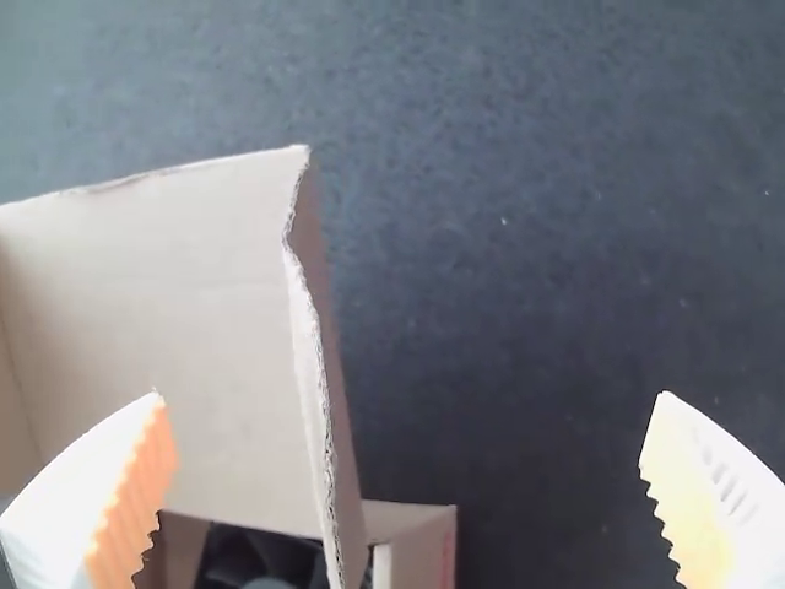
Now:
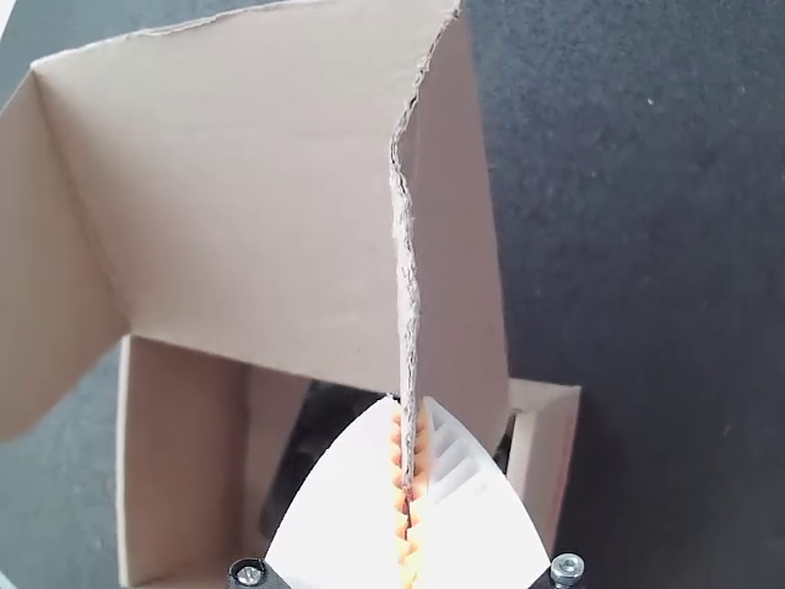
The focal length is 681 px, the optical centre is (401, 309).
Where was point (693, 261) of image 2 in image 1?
[555, 374]
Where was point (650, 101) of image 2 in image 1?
[504, 221]
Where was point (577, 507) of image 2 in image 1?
out of view
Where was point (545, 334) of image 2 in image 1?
[418, 457]
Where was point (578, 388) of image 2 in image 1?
[453, 507]
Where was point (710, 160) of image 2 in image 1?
[567, 272]
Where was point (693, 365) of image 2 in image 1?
[564, 470]
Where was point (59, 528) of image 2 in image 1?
out of view
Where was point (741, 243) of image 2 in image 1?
[603, 350]
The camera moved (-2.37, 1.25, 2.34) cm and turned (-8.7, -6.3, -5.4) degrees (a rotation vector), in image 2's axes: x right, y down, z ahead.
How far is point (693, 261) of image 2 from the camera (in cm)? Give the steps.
Match in image 1: (555, 374)
Lens distortion: too large to triangulate
Depth ~ 25.6 cm
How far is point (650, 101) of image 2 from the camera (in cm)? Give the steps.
Match in image 1: (504, 221)
Lens distortion: too large to triangulate
Depth ~ 26.5 cm
